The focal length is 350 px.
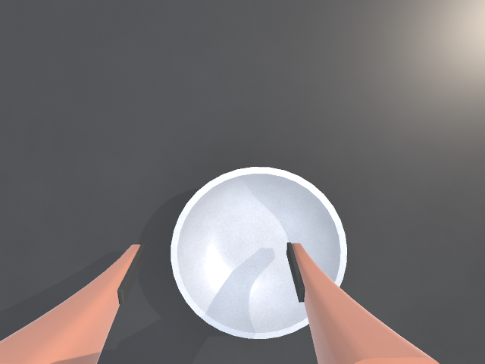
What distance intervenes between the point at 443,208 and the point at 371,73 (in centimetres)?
8.1

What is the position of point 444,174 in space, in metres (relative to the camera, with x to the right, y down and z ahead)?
(0.106, -0.004, 0.182)

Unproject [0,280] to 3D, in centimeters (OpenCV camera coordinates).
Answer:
(-13.2, 5.4, 18.9)

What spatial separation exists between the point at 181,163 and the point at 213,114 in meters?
0.031

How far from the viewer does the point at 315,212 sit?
6.64 inches

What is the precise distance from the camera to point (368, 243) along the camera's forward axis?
0.185m

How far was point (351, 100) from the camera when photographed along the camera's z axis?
0.179 meters

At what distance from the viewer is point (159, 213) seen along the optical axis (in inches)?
7.27

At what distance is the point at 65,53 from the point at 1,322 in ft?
0.491

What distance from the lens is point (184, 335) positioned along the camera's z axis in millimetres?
191

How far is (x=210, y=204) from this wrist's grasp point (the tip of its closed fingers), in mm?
22

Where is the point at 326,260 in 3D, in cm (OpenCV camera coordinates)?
(4.1, 3.8, 17.0)

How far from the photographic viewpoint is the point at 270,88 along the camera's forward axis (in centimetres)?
17.8

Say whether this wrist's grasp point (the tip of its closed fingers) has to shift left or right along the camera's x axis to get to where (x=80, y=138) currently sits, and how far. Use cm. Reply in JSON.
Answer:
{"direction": "left", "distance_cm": 7.2}

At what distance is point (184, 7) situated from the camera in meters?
0.175

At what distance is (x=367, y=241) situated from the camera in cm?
18.5

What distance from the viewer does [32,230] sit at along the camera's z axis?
0.186m

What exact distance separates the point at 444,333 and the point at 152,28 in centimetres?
22.5

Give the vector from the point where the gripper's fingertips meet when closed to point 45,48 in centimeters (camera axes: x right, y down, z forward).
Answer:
(-8.8, -10.1, 0.8)

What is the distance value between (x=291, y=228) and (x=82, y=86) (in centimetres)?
13.1

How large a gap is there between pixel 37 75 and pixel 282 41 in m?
0.127
